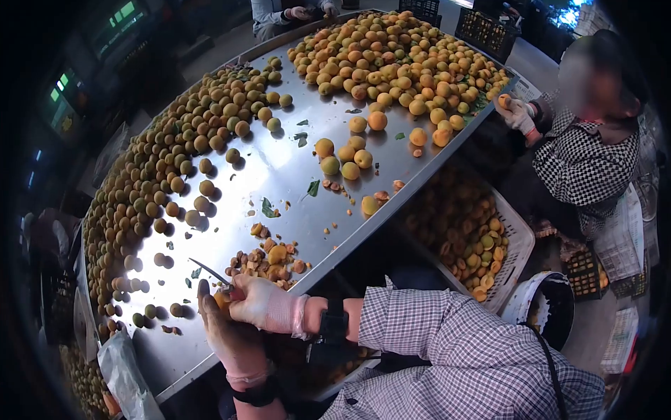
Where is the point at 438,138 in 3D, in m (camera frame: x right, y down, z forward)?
(0.269, -0.191, 0.500)

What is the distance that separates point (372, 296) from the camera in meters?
0.281

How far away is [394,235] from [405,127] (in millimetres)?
314

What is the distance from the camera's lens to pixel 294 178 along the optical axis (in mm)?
518

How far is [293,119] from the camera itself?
60.4 cm

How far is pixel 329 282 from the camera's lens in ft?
1.745

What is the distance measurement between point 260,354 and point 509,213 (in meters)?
0.806

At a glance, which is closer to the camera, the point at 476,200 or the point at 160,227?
the point at 160,227

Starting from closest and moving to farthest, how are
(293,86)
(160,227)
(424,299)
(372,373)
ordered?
(424,299), (372,373), (160,227), (293,86)

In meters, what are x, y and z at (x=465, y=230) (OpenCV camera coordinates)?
(0.398, 0.061, 0.573)

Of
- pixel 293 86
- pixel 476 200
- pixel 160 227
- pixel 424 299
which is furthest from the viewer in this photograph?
pixel 293 86

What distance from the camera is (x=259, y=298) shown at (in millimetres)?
262

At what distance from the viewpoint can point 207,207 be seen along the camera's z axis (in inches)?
20.38

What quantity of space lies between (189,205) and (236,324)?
45.9 cm

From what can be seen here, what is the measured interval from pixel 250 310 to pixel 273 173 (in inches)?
14.41

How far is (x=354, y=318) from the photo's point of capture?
256 millimetres

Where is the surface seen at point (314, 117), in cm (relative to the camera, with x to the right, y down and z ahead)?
(-6.4, -27.5, 60.2)

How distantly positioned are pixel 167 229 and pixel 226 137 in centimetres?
34.3

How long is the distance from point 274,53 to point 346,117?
2.065 ft

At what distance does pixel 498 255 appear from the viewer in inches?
23.04

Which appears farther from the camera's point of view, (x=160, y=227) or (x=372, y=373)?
(x=160, y=227)

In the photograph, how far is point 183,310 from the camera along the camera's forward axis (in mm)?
403

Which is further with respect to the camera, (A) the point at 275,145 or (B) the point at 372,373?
(A) the point at 275,145
